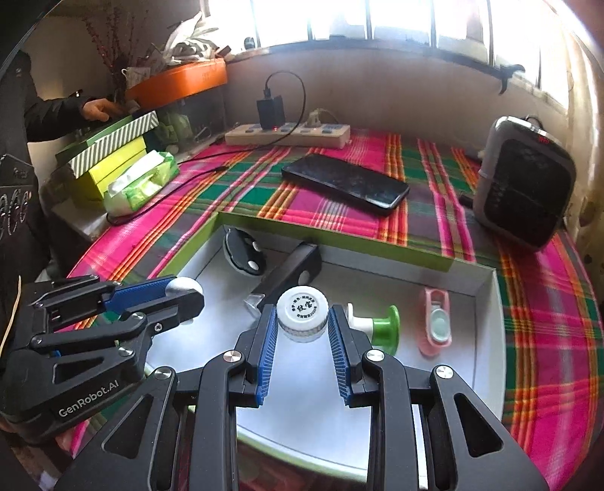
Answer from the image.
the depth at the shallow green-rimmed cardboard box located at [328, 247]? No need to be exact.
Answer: Looks like 18 cm.
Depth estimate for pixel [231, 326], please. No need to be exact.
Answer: It's roughly 16 cm from the lens.
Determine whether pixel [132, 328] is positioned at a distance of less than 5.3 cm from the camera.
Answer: no
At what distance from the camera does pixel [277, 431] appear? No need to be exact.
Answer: 11 cm, roughly.
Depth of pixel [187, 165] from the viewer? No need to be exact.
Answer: Around 40 cm.
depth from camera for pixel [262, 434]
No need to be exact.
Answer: Pixel [262, 434] sits about 11 cm away.
